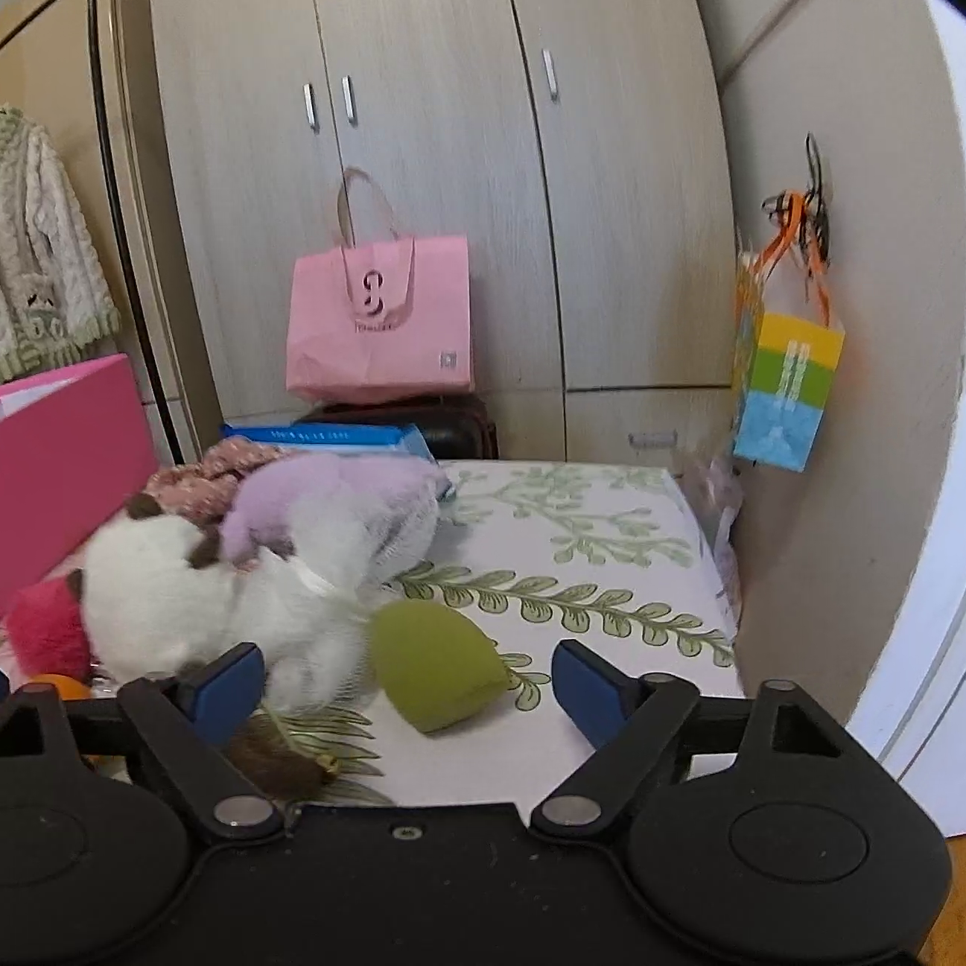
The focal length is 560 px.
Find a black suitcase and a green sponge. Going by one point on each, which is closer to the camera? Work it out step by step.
Black suitcase: at (456, 426), depth: about 84.5 cm
Green sponge: at (440, 672), depth: about 17.6 cm
Compare the depths: 17.6 < 84.5
Closer: green sponge
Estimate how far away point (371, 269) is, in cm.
85.0
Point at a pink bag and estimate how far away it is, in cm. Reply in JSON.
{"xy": [378, 315], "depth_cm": 85.0}
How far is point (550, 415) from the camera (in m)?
1.007
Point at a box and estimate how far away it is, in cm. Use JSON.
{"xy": [1, 517], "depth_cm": 28.2}
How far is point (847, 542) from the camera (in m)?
0.498
